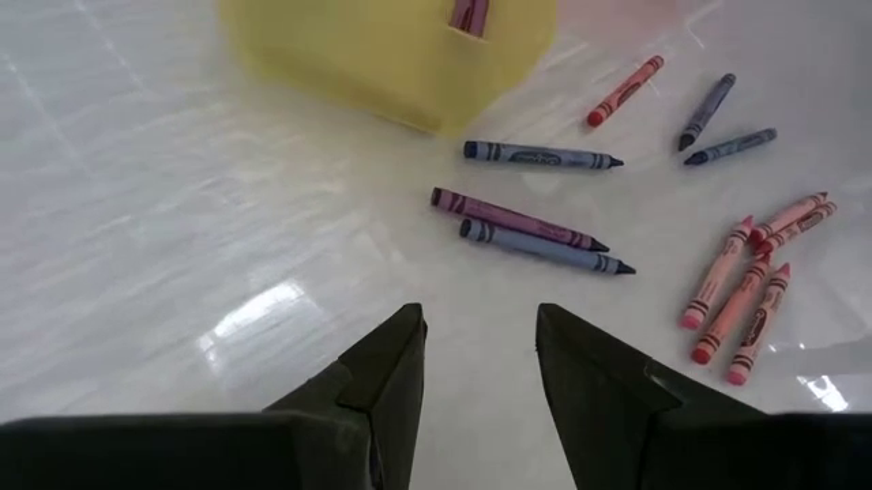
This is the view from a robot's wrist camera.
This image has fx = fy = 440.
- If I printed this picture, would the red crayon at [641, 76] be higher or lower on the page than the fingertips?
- The red crayon at [641, 76] is higher in the picture.
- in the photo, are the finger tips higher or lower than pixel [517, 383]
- The finger tips are higher in the photo.
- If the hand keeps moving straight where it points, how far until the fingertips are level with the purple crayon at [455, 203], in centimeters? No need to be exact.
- 9 cm.
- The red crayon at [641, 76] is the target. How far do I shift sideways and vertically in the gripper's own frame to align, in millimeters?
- Move 113 mm to the right and 63 mm up.
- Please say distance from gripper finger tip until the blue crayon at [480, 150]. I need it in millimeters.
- 120 mm, roughly.
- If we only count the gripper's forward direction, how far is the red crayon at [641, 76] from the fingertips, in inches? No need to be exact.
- Around 8 in forward.
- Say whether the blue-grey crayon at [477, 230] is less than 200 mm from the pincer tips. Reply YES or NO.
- YES
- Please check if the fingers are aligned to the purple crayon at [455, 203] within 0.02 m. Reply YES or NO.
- YES
